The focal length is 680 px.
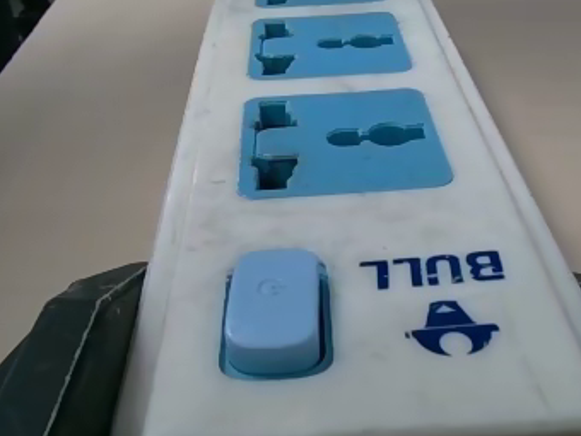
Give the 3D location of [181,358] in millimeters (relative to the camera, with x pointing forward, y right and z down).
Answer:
(71, -11, 15)

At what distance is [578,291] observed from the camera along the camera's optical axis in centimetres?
7.4

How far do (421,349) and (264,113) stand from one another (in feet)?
0.204

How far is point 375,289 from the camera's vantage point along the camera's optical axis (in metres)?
0.076

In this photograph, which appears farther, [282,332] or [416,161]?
[416,161]

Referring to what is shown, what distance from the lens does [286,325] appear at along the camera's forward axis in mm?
69

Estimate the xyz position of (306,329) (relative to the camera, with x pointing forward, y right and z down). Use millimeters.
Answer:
(68, 2, 11)

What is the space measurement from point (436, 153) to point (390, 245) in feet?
0.083

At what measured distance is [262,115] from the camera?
11.8 centimetres

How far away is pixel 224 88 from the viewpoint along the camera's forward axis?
0.409 ft

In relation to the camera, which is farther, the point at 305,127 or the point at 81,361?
the point at 305,127

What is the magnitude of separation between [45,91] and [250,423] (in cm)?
20.6

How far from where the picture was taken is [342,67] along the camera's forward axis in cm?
12.9

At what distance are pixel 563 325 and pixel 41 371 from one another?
0.171 ft

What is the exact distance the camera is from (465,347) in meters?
0.069

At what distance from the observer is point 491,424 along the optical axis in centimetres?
6.2

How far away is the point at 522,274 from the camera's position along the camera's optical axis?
0.076 metres

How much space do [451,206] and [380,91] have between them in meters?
0.039

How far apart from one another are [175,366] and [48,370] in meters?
0.013

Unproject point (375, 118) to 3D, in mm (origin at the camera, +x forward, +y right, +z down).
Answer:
(112, 14, -16)
